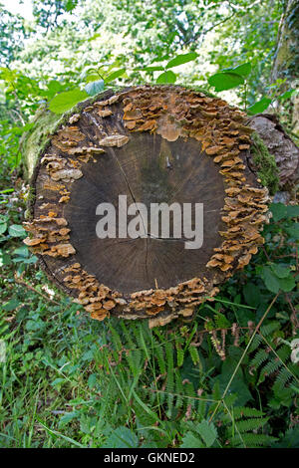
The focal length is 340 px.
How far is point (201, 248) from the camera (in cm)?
76.2
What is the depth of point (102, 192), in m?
0.752
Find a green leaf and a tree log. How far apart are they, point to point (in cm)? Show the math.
Green leaf: at (67, 101), depth ≈ 77.6 cm
Tree log: at (149, 175), depth ≈ 74.6 cm
Offset across the image ≈ 25.8 cm
Depth offset = 77.6 − 74.6 = 3.0 cm
Distance = √(offset across the image² + depth offset²) = √(25.8² + 3.0²) = 26.0 cm
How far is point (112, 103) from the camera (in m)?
0.725
